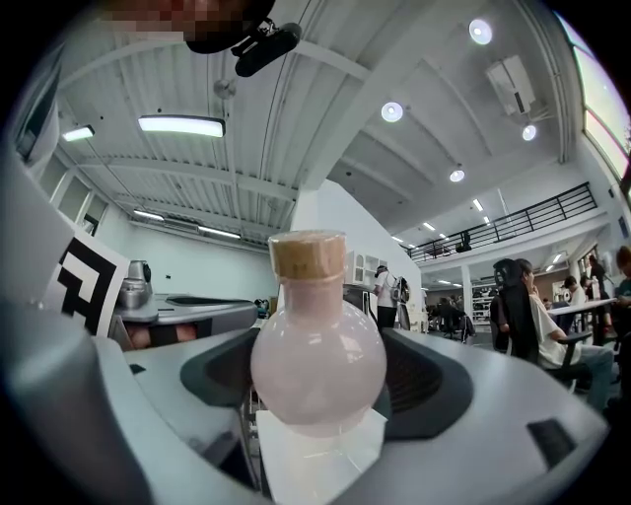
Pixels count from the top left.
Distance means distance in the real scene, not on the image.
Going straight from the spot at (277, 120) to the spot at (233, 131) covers 49 centimeters.
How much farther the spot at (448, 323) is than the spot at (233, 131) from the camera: 148 centimeters.
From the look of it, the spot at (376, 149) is 445 centimeters from the camera.
